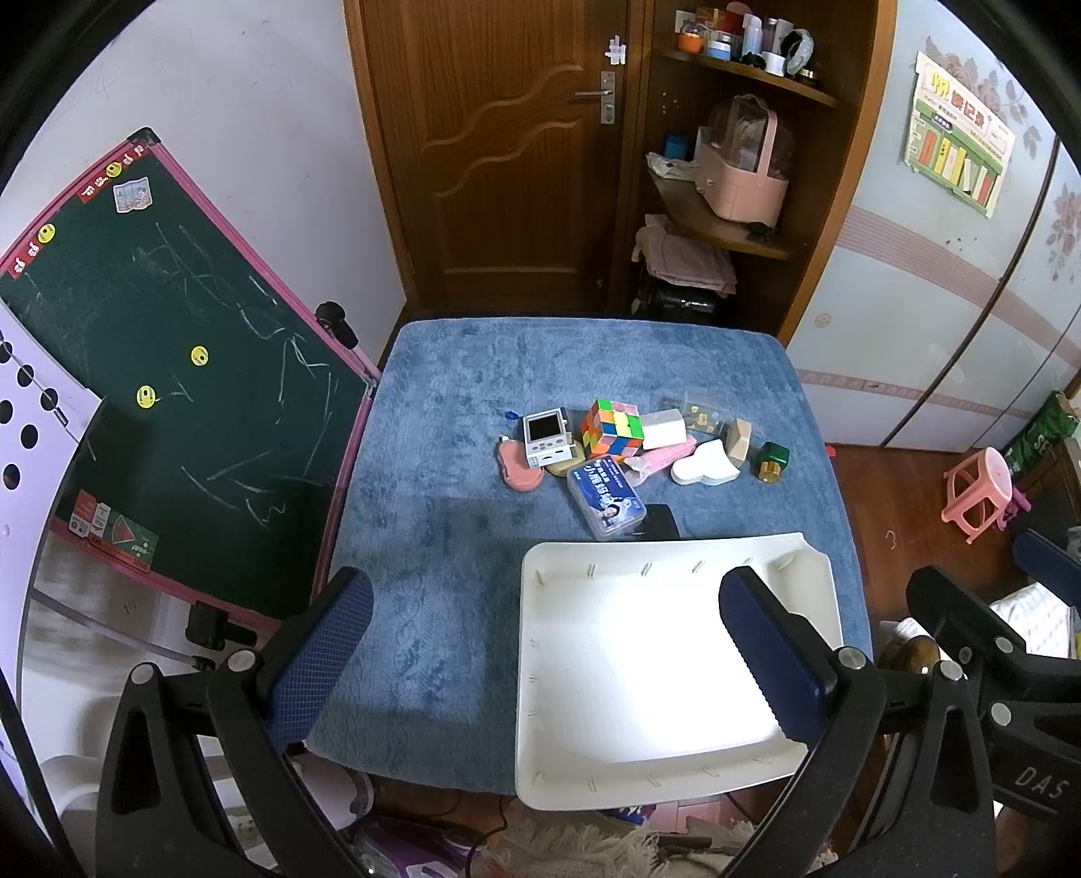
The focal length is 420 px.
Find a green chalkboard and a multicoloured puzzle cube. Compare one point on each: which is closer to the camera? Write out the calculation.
Green chalkboard: pixel (261, 410), depth: about 49.2 cm
Multicoloured puzzle cube: pixel (609, 428), depth: about 44.5 cm
Comparison: 44.5 < 49.2
Answer: multicoloured puzzle cube
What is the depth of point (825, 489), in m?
0.458
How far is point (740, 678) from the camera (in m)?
0.346
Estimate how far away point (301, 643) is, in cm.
7.1
